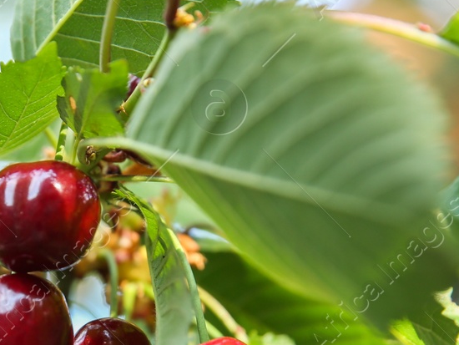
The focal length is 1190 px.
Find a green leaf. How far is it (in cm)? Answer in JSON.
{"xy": [304, 154], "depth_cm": 17.2}
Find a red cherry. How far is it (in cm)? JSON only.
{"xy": [18, 334], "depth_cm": 21.3}
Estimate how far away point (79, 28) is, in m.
0.25
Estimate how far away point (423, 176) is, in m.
0.16
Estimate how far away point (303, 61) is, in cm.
17.4
